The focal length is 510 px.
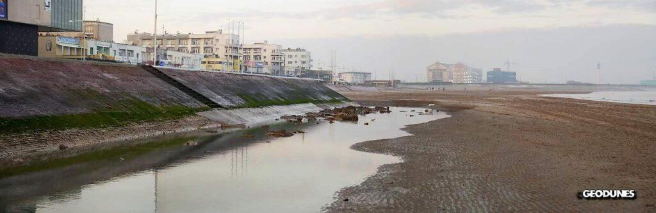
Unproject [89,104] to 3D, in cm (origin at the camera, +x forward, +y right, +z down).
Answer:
(3638, -1686, -11)

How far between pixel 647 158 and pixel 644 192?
10.1 meters

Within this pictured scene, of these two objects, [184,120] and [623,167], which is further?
[184,120]

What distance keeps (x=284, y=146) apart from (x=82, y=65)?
23415mm

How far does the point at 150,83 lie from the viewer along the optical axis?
50.7m

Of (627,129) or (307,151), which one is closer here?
(307,151)

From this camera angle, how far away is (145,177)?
21906mm

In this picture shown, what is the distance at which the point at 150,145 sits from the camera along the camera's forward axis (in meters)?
32.1

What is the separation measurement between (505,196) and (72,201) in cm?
1487

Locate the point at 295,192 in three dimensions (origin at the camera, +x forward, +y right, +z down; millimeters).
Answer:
(19516, -1250, 3241)

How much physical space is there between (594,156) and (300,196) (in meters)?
17.5

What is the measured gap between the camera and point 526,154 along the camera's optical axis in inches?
1127

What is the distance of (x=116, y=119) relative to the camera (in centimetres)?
3603

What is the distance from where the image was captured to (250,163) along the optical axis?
26.2 m

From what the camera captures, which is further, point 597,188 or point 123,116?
point 123,116

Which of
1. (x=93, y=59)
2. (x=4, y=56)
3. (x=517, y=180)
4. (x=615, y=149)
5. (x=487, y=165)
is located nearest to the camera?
(x=517, y=180)

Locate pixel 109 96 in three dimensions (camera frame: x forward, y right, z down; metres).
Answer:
(40.62, -17.26, -0.78)

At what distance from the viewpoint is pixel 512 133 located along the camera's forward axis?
132 feet

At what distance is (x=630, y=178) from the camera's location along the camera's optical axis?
21.0 m

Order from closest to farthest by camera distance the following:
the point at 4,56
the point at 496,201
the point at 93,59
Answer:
the point at 496,201, the point at 4,56, the point at 93,59

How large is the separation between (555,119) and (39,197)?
5144 centimetres

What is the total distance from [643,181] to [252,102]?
154 ft

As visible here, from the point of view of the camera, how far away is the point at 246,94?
6588 cm
